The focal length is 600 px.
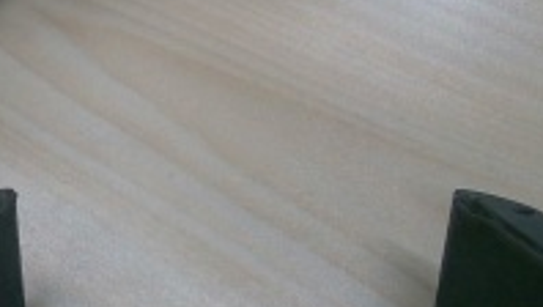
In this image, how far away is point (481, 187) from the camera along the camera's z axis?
0.126 meters

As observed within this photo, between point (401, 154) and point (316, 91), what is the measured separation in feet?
0.073

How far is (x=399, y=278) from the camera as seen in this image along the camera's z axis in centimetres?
11.2

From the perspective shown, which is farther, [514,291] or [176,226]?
[176,226]

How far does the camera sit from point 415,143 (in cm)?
12.9

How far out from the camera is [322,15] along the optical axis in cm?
14.6

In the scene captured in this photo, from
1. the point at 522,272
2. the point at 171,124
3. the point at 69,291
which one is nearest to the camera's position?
the point at 522,272

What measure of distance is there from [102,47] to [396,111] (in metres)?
0.066

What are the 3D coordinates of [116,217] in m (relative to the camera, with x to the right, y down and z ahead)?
(-0.030, 0.012, 0.110)

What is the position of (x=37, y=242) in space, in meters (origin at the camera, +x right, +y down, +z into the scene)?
(-0.044, 0.017, 0.105)

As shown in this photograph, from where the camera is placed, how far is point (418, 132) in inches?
5.15

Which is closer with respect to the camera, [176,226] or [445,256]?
[445,256]

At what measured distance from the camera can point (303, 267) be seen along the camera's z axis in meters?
0.111

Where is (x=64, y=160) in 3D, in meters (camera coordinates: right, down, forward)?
(-0.042, 0.001, 0.115)

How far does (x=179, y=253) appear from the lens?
10.8 cm

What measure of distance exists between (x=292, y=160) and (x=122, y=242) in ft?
0.125

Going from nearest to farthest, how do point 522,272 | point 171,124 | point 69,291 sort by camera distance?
1. point 522,272
2. point 69,291
3. point 171,124

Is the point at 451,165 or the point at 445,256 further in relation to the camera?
the point at 451,165

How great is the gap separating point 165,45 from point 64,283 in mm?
60

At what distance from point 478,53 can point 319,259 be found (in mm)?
65

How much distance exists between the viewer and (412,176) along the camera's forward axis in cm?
12.5

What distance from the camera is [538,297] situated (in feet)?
0.243
